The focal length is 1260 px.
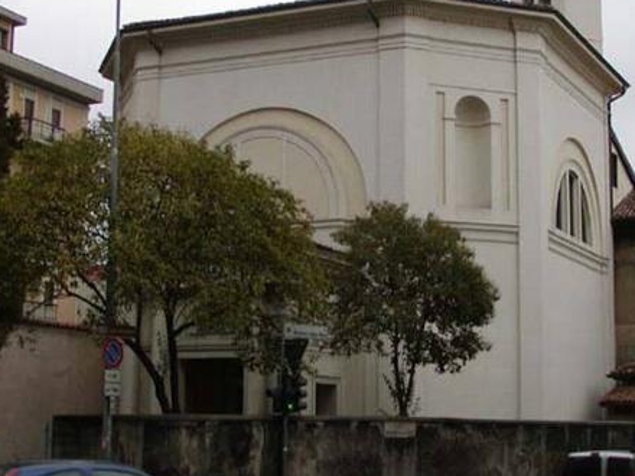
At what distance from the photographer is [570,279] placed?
3980 cm

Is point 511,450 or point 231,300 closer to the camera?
point 231,300

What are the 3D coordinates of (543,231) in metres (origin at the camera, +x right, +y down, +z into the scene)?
(6.62, -0.19, 36.70)

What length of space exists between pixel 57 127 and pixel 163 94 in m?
19.6

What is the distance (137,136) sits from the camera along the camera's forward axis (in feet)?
85.6

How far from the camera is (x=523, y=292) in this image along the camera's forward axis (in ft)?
118

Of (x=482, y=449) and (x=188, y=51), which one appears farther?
(x=188, y=51)

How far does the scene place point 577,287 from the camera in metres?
40.4

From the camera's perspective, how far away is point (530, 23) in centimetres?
3696

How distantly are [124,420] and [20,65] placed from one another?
33096 millimetres

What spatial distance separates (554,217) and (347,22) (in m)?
8.93

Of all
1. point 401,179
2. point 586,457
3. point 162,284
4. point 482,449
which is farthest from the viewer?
point 401,179

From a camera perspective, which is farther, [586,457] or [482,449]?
[482,449]

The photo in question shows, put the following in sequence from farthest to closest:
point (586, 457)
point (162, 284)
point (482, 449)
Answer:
point (482, 449) → point (162, 284) → point (586, 457)

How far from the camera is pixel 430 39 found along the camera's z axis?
3592 centimetres

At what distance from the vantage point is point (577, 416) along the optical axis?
39.5 m

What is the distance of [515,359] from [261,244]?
12.6 m

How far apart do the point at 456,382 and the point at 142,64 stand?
45.8 ft

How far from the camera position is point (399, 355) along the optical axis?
103ft

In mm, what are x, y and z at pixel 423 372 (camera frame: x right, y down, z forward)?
(2884, 3667, 34180)

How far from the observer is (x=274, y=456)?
25.6m

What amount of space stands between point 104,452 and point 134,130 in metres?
7.30

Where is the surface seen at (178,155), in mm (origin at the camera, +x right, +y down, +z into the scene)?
(-2858, -1704, 25840)
